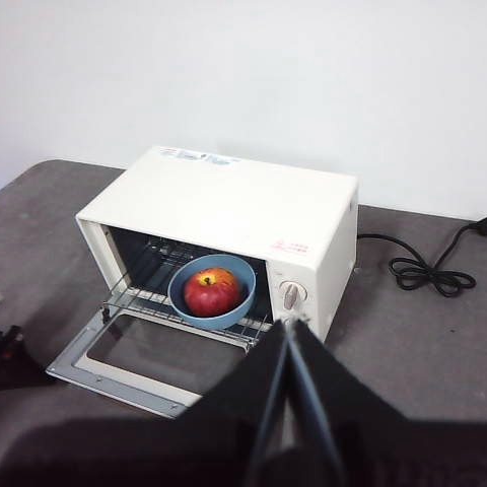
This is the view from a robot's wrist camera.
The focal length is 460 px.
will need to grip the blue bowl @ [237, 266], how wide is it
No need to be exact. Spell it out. Twelve centimetres
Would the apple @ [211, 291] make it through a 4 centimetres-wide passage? No
